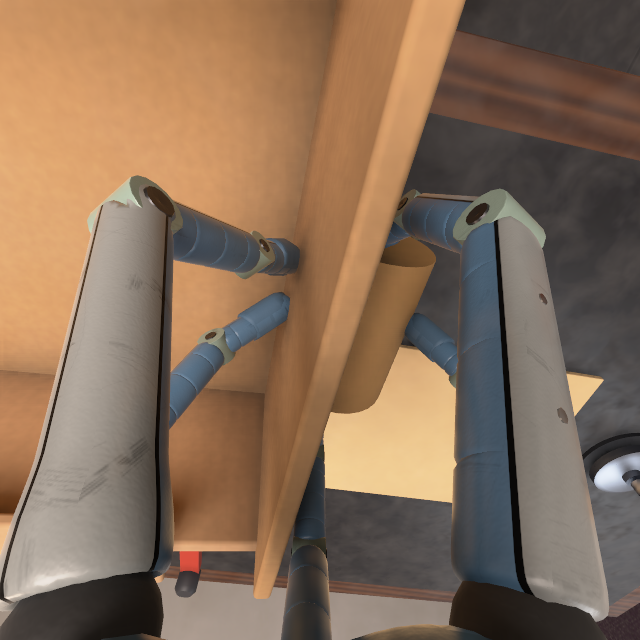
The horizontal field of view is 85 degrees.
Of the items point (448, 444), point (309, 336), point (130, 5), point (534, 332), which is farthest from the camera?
point (448, 444)

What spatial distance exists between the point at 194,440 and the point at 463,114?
33.7 centimetres

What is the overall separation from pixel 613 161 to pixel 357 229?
391 mm

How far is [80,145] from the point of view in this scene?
0.160 m

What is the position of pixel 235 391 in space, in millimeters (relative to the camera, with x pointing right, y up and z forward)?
(-61, -51, 249)

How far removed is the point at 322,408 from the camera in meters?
0.094

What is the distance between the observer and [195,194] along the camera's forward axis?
0.176 metres

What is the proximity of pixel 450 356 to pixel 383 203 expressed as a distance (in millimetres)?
111

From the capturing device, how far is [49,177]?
0.543 feet

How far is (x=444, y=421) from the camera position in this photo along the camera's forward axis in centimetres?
49.2

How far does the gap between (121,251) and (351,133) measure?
5.7 cm

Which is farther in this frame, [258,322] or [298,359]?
[258,322]

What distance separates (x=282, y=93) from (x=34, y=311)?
0.603 ft

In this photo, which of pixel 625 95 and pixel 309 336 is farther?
pixel 625 95

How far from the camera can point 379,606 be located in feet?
7.345

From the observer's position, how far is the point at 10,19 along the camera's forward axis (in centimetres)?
13.5

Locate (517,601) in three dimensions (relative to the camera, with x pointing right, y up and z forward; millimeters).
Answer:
(19, -27, 34)

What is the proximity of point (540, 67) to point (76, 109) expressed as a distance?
339 millimetres

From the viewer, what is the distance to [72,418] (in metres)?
0.042

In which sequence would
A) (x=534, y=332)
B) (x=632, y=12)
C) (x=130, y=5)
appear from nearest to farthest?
(x=534, y=332)
(x=130, y=5)
(x=632, y=12)

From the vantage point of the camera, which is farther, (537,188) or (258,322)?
(537,188)

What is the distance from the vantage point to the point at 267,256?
0.119 m

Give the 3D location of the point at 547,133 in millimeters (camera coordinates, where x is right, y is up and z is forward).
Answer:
(204, 168, 311)
